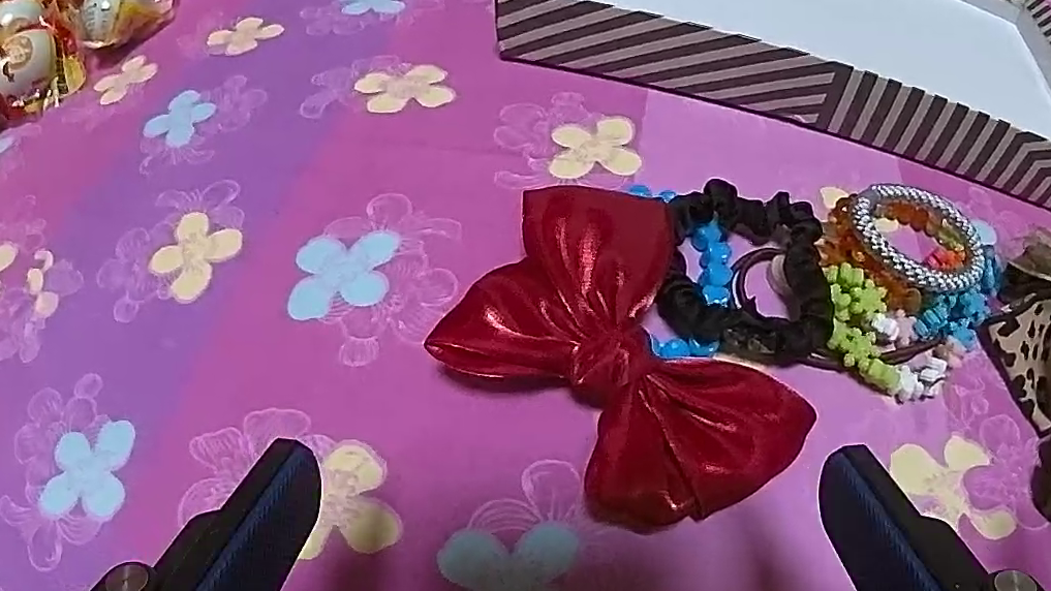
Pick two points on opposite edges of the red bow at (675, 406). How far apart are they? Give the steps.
Actual size ≈ 9.4 cm
Endpoints: (523, 256), (759, 489)
Size in the image = sqrt((759 - 523)^2 + (489 - 256)^2) = 332 px
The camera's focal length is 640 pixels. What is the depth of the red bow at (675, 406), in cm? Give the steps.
Depth = focal length * actual size / size in the image = 640 * 9.4 / 332 = 18.1 cm
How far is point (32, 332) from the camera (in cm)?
18.0
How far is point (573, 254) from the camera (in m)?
0.185
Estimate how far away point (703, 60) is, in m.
0.247
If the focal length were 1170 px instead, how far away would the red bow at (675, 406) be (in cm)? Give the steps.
Depth = focal length * actual size / size in the image = 1170 * 9.4 / 332 = 33.1 cm
